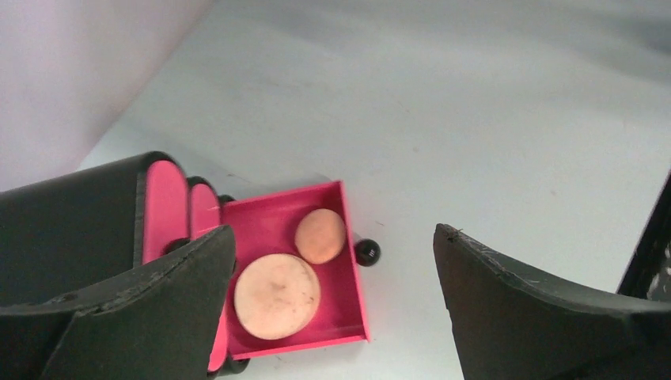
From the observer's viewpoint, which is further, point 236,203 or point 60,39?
point 60,39

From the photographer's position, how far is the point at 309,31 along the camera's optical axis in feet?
1.757

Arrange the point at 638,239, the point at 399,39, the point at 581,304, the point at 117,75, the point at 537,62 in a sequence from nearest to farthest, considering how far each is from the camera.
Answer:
the point at 581,304 < the point at 638,239 < the point at 537,62 < the point at 399,39 < the point at 117,75

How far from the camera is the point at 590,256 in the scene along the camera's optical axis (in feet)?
1.138

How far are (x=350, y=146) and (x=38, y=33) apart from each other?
429mm

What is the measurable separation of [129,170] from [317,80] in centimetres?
29.9

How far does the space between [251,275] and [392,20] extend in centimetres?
41.4

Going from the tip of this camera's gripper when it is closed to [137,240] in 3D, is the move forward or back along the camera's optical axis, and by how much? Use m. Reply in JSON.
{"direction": "forward", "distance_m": 0.105}

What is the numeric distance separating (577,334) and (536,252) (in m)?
0.344

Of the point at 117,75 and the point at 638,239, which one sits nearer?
the point at 638,239

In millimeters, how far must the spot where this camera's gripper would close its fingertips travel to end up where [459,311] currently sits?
59

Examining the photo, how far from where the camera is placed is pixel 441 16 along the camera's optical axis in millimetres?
490

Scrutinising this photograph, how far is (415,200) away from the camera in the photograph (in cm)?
40.6

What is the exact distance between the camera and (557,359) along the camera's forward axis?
66 mm

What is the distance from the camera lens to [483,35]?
1.523 ft

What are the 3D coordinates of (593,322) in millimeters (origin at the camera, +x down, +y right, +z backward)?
(22, 43, -57)

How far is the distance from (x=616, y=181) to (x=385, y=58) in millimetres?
319

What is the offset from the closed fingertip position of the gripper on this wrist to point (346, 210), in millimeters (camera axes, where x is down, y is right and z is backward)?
(3, 12, -220)

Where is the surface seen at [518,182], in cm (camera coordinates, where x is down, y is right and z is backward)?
(-1.0, 20.7, -38.7)

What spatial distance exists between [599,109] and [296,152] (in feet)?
1.225

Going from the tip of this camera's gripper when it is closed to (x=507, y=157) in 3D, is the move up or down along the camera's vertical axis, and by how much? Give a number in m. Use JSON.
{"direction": "up", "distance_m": 0.058}

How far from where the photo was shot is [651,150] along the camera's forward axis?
36.9 cm

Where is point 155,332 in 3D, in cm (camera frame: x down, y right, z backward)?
(3.5, -4.5, -8.4)

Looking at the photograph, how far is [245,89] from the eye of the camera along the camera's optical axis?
0.523 m

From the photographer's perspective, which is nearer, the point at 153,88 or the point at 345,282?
the point at 345,282

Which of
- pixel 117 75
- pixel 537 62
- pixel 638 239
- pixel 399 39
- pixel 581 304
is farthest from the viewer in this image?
pixel 117 75

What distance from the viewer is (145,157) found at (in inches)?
11.28
